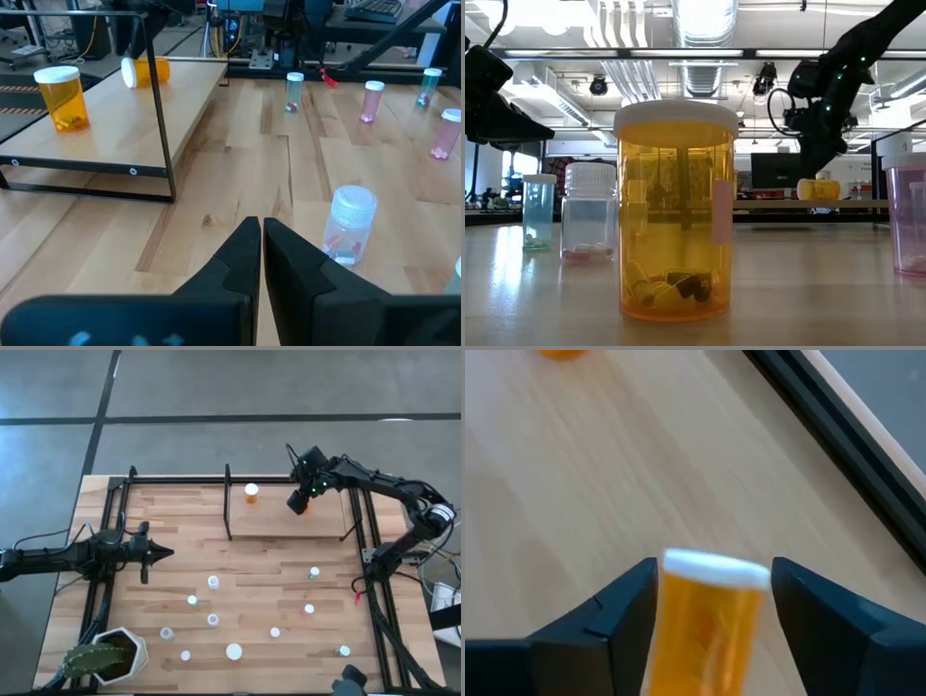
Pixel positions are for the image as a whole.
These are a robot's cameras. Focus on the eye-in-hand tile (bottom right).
Query: From this vantage point, how far off is the spot at (858, 499) in inches?
Result: 8.0 in
Query: Measure how far the spot at (902, 476) and the spot at (721, 553) are from each other. Answer in inches.
Result: 4.6 in
Query: Determine whether the spot at (879, 371) is positioned farther from the camera than the spot at (614, 517). True or false?
Result: true
Query: Is the spot at (574, 639) in front of the spot at (475, 531), as seen from the camera? True or false?
Result: true
Query: Give me the depth of the spot at (721, 553). Answer in inches.
Result: 7.7 in
